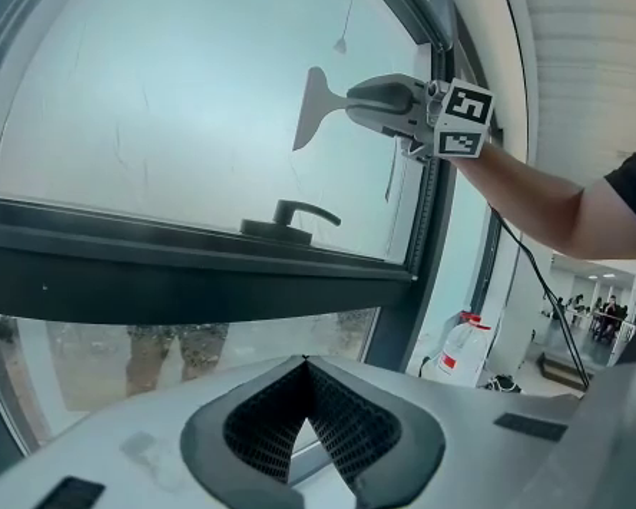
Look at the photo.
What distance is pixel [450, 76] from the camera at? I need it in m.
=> 0.514 meters
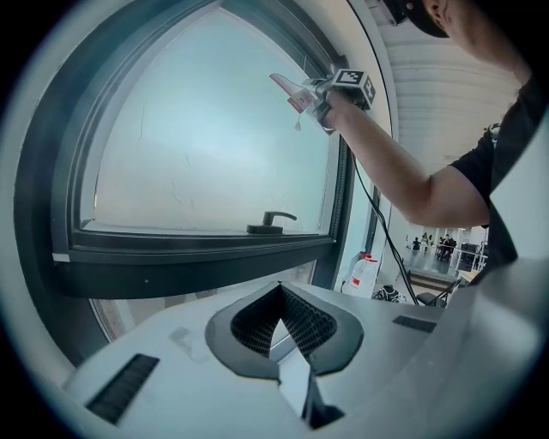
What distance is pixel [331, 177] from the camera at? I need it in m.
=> 0.611 meters
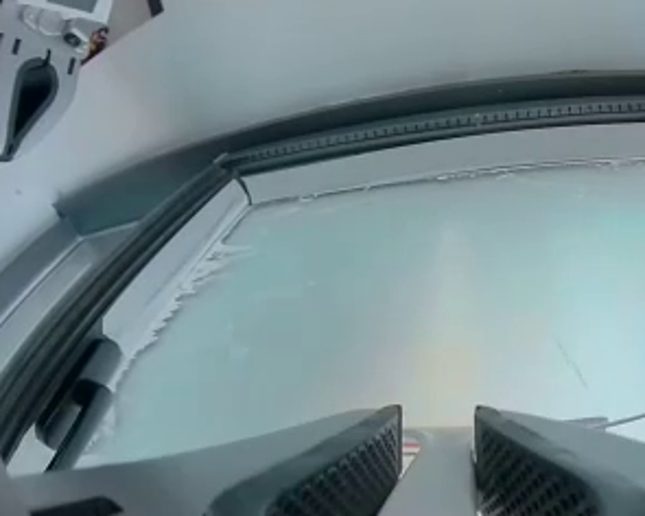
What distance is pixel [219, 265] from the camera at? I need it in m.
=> 0.448 meters
